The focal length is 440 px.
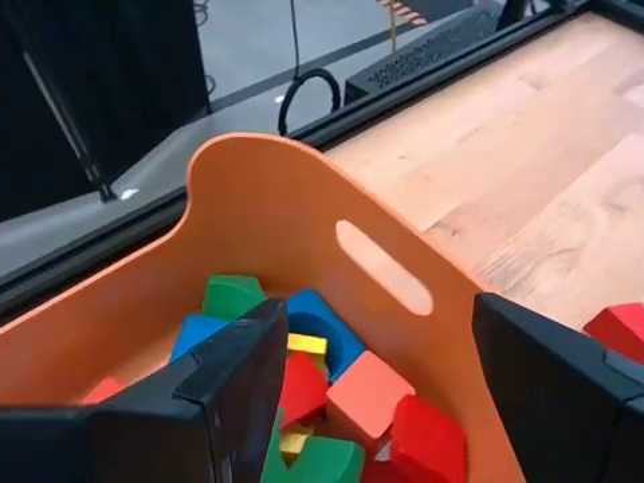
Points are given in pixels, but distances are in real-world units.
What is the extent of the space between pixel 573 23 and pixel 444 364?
1.840ft

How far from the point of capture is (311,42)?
211.3 centimetres

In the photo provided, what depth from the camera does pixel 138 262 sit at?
8.53 inches

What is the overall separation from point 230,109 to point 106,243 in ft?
5.06

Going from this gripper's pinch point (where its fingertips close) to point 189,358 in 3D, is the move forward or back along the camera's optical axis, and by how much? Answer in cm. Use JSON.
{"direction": "back", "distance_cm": 3.5}

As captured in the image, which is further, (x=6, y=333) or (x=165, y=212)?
(x=165, y=212)

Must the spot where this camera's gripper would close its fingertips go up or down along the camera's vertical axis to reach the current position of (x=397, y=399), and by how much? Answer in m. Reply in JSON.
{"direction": "down", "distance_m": 0.049}

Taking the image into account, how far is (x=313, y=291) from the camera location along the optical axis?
0.824ft

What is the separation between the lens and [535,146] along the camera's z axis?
39.6cm

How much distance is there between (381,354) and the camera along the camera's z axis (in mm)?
229

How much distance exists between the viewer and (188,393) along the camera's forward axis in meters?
0.06

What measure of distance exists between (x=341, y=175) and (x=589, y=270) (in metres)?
0.23

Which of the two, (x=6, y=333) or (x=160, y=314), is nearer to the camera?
(x=6, y=333)

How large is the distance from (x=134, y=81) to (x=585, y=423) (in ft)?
4.94

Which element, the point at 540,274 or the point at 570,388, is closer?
the point at 570,388

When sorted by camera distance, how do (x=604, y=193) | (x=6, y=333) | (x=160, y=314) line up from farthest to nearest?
(x=604, y=193), (x=160, y=314), (x=6, y=333)

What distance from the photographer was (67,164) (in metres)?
1.30

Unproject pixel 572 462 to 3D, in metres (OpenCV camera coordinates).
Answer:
(0.039, 0.034, 0.065)

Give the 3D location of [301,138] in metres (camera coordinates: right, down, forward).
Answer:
(-0.017, -0.085, 0.361)

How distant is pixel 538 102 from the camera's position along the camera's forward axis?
43.9 centimetres

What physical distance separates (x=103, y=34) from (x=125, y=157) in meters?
0.39

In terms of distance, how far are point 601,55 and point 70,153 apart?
1.32m

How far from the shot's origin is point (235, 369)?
0.07m

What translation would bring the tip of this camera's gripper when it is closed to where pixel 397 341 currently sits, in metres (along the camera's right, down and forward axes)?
(0.024, 0.029, 0.105)

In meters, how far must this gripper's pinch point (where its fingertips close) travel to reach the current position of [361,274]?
0.10

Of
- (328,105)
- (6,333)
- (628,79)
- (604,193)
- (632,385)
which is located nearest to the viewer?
(632,385)

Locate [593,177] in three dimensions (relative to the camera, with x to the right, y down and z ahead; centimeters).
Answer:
(24.2, -5.7, 37.6)
